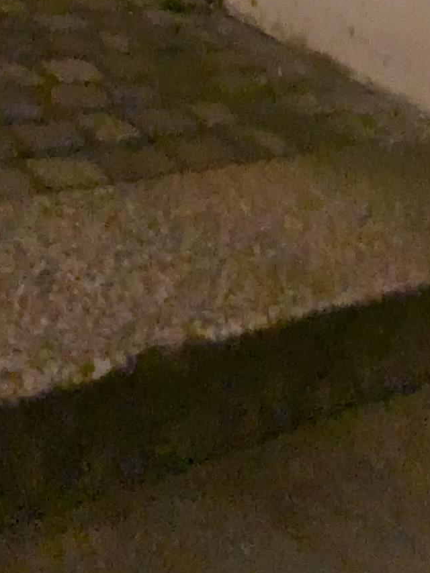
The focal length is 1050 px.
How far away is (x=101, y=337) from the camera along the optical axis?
108 centimetres

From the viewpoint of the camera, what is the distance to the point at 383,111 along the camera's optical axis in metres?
1.74

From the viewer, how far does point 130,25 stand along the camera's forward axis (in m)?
1.93

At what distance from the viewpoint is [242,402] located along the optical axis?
1186 mm

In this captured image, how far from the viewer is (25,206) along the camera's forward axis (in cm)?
130

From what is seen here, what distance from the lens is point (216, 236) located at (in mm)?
1299

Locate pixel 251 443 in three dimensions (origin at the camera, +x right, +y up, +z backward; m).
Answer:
(0.04, -0.18, -1.22)

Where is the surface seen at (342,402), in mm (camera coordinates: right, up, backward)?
(155, -141, -1285)

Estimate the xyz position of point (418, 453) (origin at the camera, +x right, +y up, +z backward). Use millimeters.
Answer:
(240, -197, -1248)

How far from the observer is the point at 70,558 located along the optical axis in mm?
1042

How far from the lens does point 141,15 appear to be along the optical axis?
6.52 ft

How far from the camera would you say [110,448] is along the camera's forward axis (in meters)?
1.10
